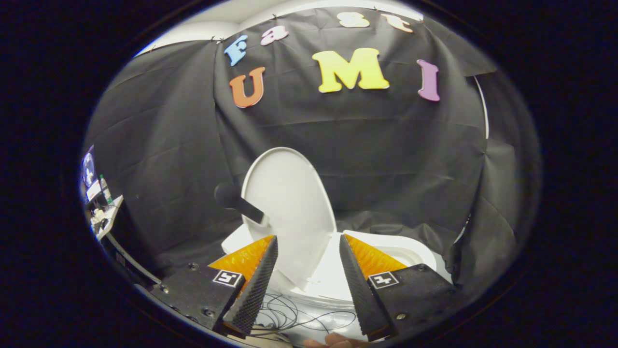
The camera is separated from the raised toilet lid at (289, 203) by 37.9 cm.
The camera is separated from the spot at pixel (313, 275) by 39.8 cm.
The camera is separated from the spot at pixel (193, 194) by 87.1 cm.
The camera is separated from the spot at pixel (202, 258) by 78.6 cm.
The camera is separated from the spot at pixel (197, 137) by 86.0 cm.
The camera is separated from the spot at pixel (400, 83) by 59.1 cm.
